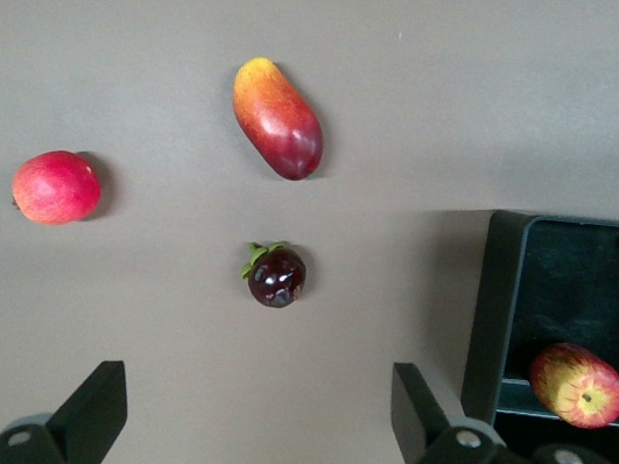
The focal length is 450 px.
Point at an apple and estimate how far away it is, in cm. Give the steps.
Pixel: (571, 380)
Endpoints: (557, 415), (597, 357)
Span in pixels = sqrt((597 - 557)^2 + (415 - 357)^2) = 70 px
Actual span ≈ 6.7 cm
Depth = focal length * actual span / span in pixels = 450 * 6.7 / 70 = 43.1 cm
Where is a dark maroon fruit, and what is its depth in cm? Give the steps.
Pixel: (274, 274)
Endpoints: (273, 244), (273, 307)
Span in pixels = 307 - 244 = 63 px
Actual span ≈ 6.3 cm
Depth = focal length * actual span / span in pixels = 450 * 6.3 / 63 = 45.0 cm
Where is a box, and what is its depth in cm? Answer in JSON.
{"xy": [561, 280], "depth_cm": 46.2}
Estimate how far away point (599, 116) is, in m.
0.435
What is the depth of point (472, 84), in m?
0.442
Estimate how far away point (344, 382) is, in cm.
50.6
